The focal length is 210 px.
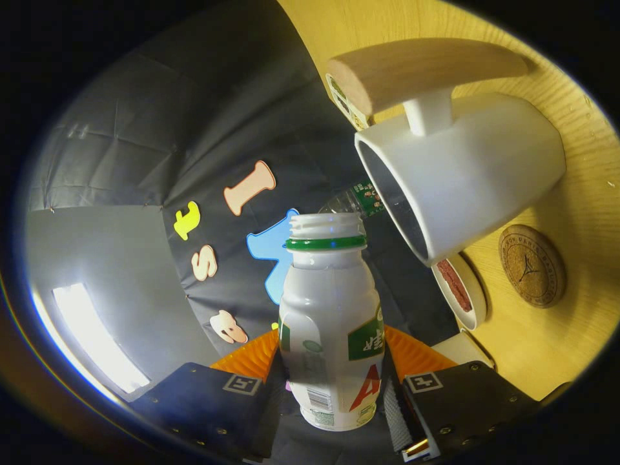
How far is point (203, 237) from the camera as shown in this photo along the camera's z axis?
1.00 m

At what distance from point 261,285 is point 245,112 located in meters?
0.86

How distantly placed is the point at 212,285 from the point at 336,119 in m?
1.07

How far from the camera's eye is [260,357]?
91 mm

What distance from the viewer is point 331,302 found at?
0.282 ft

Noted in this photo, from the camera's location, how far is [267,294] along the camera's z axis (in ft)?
2.90

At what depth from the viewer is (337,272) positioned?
8.9 cm

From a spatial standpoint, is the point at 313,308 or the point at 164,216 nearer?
the point at 313,308

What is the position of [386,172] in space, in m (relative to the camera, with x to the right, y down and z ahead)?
(0.041, -0.039, 0.107)

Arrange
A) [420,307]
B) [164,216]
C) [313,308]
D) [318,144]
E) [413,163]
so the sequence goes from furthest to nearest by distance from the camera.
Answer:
[164,216] → [318,144] → [420,307] → [313,308] → [413,163]

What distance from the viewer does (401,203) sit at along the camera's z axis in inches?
4.26

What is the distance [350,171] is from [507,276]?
703 mm

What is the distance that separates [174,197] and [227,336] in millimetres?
939

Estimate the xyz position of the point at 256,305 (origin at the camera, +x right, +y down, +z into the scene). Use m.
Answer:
(-0.257, 0.379, 0.907)

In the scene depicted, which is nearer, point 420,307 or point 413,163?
point 413,163

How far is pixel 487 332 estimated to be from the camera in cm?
22.8

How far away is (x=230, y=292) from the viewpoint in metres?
0.96

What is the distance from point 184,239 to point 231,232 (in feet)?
1.21

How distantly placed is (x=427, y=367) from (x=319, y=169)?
80.9 cm

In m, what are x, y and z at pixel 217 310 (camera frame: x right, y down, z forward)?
(-0.511, 0.473, 0.999)

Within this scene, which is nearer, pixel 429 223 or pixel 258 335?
pixel 429 223

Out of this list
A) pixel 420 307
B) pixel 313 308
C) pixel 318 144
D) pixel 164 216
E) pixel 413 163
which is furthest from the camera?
pixel 164 216

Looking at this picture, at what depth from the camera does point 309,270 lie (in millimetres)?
92
